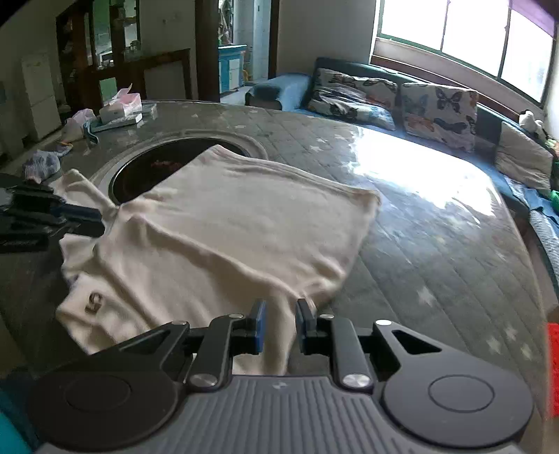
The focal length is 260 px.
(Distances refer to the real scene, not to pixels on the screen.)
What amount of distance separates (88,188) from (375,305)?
17.49 inches

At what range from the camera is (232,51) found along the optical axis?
262.8 centimetres

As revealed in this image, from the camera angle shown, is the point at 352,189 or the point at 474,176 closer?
the point at 352,189

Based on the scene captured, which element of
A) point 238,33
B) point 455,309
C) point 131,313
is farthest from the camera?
point 238,33

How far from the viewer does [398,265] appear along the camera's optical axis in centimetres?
26.0

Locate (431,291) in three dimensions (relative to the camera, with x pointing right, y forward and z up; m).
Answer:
(0.158, 0.236, -0.052)

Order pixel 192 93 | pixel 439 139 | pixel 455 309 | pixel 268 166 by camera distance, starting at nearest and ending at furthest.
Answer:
pixel 455 309
pixel 268 166
pixel 439 139
pixel 192 93

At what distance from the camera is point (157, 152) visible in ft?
1.409

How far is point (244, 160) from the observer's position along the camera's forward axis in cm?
39.6

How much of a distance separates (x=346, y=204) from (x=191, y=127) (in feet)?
1.294

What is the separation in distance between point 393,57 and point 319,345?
2.741 m

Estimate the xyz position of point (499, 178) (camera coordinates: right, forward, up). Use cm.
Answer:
(146.0, 122.9, 42.4)

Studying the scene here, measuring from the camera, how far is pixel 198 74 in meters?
2.169

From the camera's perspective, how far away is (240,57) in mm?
2892

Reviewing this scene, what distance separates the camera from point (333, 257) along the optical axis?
0.256m

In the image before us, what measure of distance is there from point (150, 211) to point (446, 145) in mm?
1869

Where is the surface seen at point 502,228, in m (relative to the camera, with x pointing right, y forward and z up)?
(0.381, 0.324, 0.023)

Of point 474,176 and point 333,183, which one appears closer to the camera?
point 333,183

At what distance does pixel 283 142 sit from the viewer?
0.455 m

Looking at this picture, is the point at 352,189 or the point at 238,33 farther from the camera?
the point at 238,33

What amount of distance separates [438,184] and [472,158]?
1.530 meters

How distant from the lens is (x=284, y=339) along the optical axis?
18.3 cm

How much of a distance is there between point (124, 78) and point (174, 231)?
3089 mm
